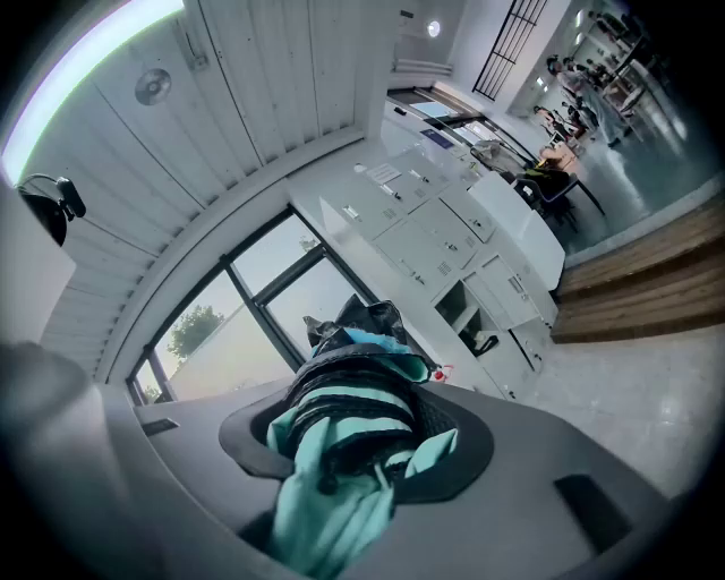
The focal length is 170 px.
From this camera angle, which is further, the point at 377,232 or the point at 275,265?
the point at 275,265

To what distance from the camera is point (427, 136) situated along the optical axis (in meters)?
1.88

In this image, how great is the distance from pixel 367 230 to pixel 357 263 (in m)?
0.40

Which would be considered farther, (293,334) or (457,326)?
(293,334)

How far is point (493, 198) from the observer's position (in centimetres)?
100.8

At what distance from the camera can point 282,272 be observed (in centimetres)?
153.3

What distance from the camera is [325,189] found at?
1.47 m

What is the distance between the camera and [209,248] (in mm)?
1329

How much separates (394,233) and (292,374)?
1.36m

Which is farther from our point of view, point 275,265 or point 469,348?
point 275,265

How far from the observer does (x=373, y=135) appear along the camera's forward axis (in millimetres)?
1639

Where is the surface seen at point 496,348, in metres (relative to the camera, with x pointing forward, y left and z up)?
(0.808, -0.786, -0.348)

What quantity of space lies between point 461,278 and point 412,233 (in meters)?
0.37

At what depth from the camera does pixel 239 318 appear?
1.41 metres

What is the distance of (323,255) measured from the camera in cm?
158.5

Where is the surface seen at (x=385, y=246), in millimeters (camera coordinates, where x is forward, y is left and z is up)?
(896, -132, 226)

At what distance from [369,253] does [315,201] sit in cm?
89.1

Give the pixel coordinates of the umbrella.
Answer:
(346, 341)
